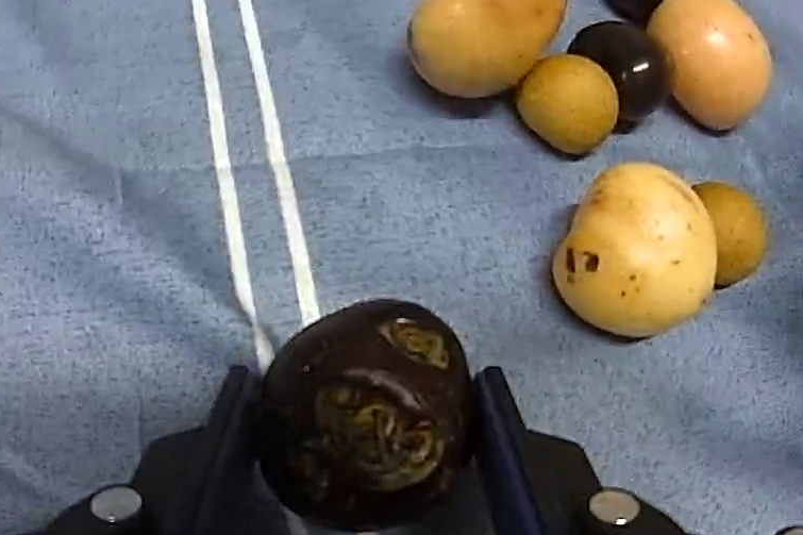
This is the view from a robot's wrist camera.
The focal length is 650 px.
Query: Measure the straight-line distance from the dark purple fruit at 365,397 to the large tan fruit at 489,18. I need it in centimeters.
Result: Roughly 9.1 centimetres.
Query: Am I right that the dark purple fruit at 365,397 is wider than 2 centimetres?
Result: Yep.
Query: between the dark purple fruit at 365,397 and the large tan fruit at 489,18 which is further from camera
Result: The large tan fruit.
